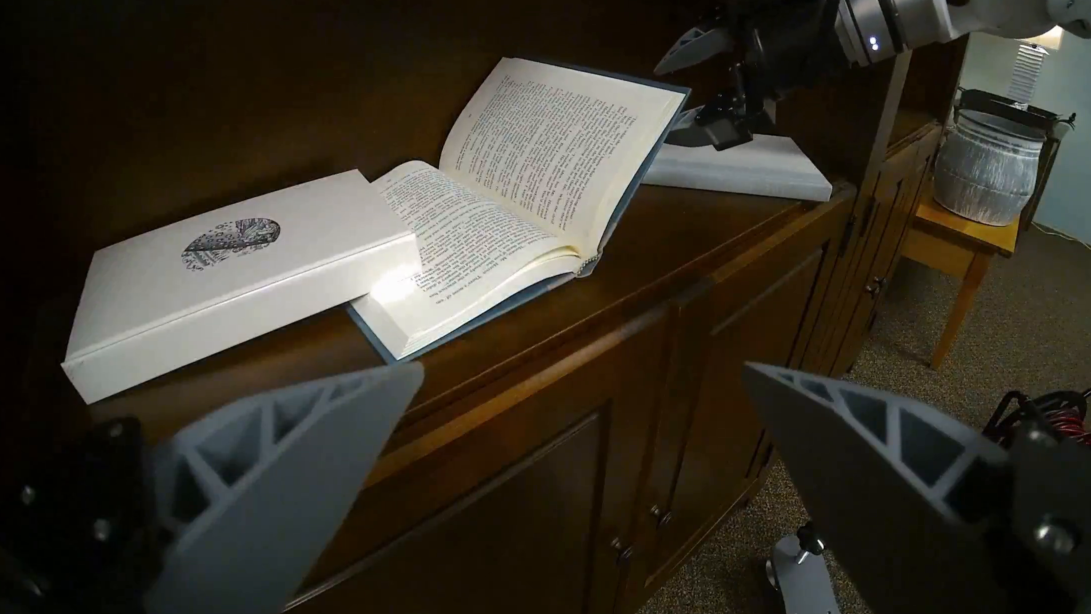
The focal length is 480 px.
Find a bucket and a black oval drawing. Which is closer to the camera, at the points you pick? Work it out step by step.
Bucket: pixel (987, 162), depth ≈ 116.9 cm
Black oval drawing: pixel (232, 238), depth ≈ 33.7 cm
Comparison: 33.7 < 116.9
Closer to the camera: black oval drawing
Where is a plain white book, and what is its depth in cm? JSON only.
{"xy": [197, 286], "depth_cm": 28.5}
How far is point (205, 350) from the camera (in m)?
0.276
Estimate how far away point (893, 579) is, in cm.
6.1
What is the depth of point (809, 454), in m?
0.083
